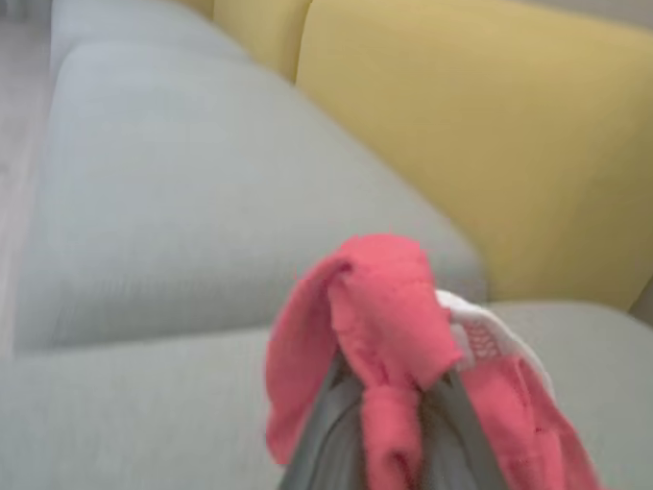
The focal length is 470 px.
- Is it the case that pixel <287, 206> lies farther from the camera than pixel <132, 466>?
- yes
- how far apart pixel <98, 246> and pixel <172, 393>
- roughly 9.6 inches
- I'm trying to tell which is farther from the camera, pixel <229, 22> or pixel <98, 246>.
- pixel <229, 22>
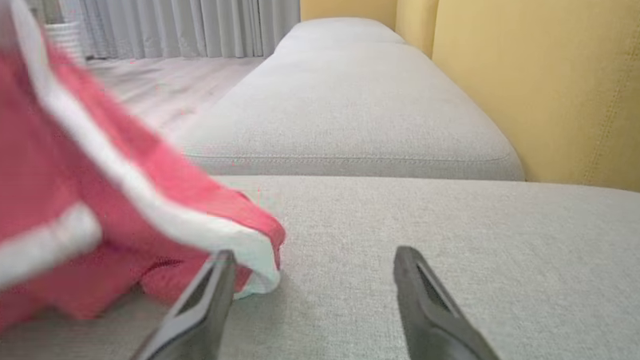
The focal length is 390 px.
- Is it the case that pixel <554, 153> lies farther from the camera than pixel <216, 223>?
- yes
- how far apart pixel <247, 6> and pixel <216, 223>
- roughly 147.6 inches
- I'm trying to tell which is farther from the camera, pixel <444, 136> or pixel <247, 6>.
- pixel <247, 6>
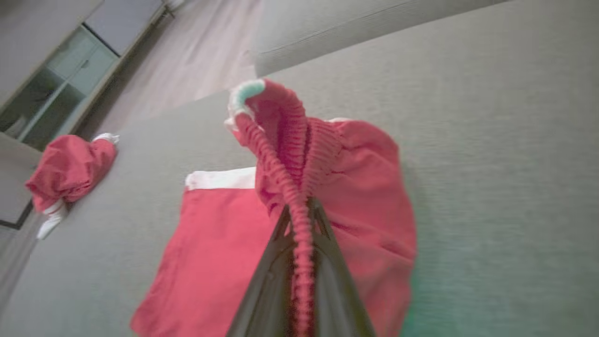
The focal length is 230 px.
- Is it the case that pixel <149, 142> lies farther from the camera than pixel <253, 19>?
- no
- how far apart pixel <236, 259> and pixel <538, 142>
- roughly 9.3 inches
- I'm trying to tell which is farther from the camera, pixel <83, 69> or pixel <236, 259>.
- pixel <83, 69>
